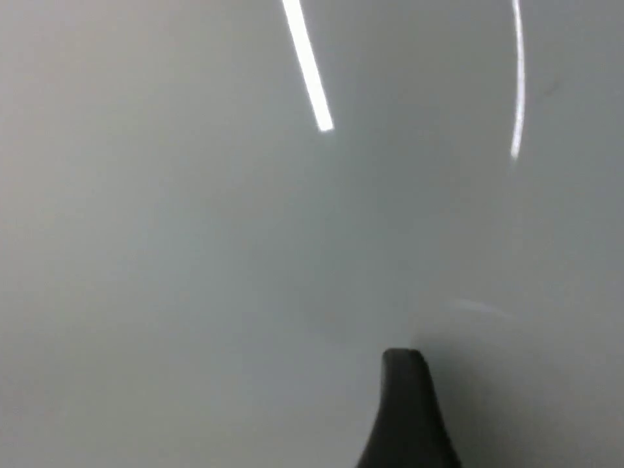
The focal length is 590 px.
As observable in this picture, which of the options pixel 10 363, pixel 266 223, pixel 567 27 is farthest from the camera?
pixel 10 363

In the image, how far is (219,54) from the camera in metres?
0.129

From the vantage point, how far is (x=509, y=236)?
123mm

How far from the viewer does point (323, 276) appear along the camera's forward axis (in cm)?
13.3

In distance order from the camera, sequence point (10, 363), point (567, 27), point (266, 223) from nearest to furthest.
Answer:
point (567, 27), point (266, 223), point (10, 363)

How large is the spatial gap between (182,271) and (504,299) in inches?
2.90

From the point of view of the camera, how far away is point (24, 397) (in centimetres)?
15.8

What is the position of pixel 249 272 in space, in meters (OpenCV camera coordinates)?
(-0.015, 0.009, 0.137)

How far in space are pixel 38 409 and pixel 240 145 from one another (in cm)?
9.2

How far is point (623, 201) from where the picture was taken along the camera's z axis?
11.8 cm

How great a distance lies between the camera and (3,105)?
143 millimetres

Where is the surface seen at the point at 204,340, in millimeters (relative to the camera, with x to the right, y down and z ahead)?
(-26, 26, 142)

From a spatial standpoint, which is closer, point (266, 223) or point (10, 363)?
point (266, 223)

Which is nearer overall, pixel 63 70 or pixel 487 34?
pixel 487 34

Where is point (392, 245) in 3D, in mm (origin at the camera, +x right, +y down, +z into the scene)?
(18, 2, 128)

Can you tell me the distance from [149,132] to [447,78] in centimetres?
6.7

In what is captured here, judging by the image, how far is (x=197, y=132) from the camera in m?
0.133

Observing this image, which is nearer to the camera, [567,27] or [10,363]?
[567,27]

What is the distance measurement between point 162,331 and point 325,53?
7.7 cm

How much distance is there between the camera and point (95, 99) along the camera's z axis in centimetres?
13.7

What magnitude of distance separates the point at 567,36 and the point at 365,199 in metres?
0.050

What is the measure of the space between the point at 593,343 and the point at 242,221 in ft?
0.261

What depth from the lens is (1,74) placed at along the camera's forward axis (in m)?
0.141
